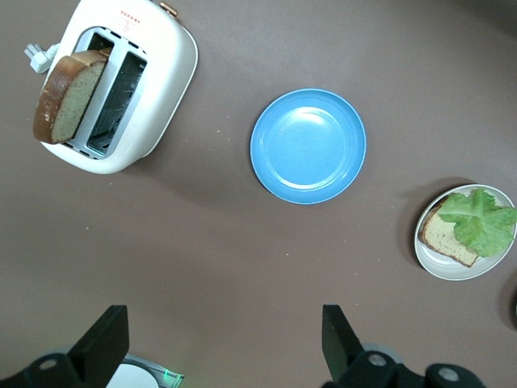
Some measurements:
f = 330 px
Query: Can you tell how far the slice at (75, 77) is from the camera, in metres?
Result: 0.327 metres
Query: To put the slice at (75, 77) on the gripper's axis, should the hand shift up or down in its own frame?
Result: Up
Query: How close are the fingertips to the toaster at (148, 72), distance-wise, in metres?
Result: 0.318 metres
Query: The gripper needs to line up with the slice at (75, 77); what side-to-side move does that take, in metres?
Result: Left by 0.162 metres
